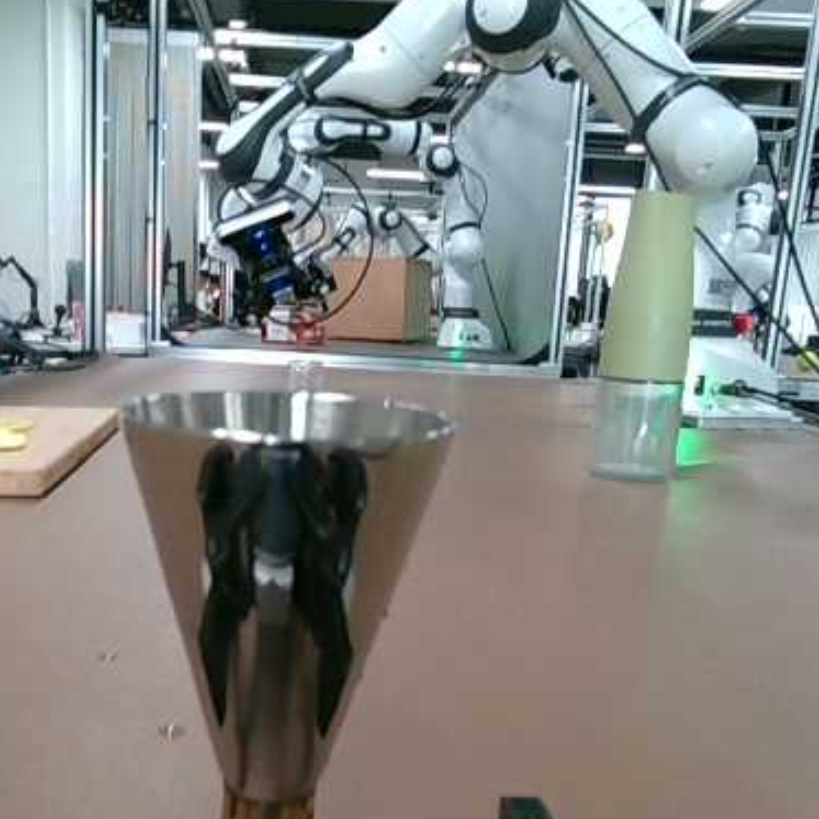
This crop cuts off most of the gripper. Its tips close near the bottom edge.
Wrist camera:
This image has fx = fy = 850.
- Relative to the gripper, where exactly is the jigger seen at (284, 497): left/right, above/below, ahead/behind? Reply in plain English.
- Looks like 8 mm to the right, 66 mm up and 53 mm back.
